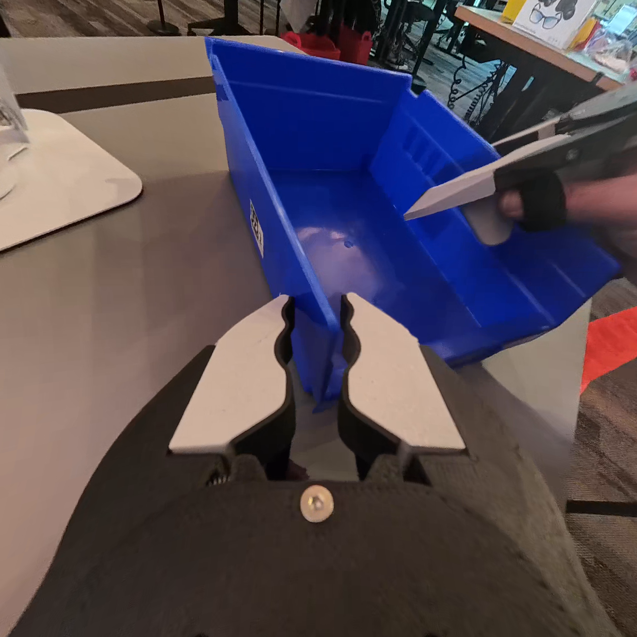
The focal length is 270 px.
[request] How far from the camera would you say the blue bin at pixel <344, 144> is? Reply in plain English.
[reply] Seen from the camera, the blue bin at pixel <344, 144> lies at a depth of 32.0 centimetres.
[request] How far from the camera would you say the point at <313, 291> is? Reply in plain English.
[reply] Seen from the camera, the point at <313, 291> lies at a depth of 11.5 centimetres.
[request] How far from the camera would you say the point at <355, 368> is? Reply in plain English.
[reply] Seen from the camera, the point at <355, 368> lies at a depth of 8.3 centimetres.
